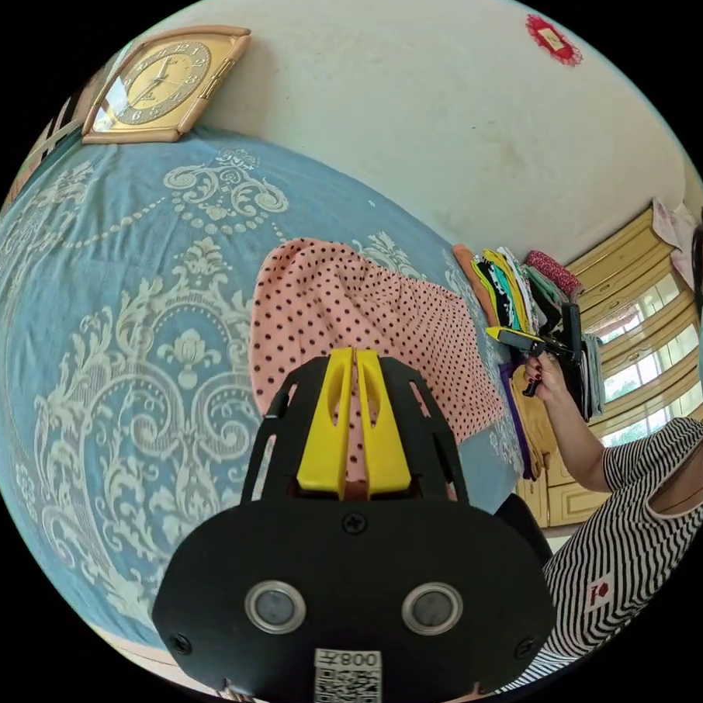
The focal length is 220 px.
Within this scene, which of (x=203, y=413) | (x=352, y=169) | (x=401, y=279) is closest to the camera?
(x=203, y=413)

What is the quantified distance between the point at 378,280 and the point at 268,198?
0.325m

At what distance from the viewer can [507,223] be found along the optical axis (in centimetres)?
98.5

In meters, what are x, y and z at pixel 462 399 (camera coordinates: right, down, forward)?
(0.278, 0.119, 0.494)

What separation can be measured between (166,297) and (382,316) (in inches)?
14.74

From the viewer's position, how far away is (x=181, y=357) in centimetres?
21.5

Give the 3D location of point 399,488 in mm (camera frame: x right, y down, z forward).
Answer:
(15, 43, 60)

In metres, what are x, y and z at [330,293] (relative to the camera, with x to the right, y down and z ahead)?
(-0.036, -0.098, 0.362)

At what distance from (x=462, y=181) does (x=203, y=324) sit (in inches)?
45.91

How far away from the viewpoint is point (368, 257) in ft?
1.723

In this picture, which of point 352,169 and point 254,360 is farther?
point 352,169

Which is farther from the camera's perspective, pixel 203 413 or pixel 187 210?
pixel 187 210

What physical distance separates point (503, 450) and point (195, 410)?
77.9 centimetres

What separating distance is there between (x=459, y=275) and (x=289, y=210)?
83.5 centimetres

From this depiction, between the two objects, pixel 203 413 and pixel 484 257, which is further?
pixel 484 257

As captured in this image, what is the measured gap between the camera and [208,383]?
224 millimetres

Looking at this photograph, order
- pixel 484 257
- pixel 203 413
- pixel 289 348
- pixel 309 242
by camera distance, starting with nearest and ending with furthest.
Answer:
pixel 203 413
pixel 289 348
pixel 309 242
pixel 484 257

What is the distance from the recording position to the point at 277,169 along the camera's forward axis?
0.476 meters

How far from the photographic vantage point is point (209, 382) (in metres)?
0.225

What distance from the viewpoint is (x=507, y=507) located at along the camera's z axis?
43.6cm

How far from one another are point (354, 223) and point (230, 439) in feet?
1.939

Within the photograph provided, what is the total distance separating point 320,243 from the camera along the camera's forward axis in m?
0.375

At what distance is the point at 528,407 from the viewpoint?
72.4 cm
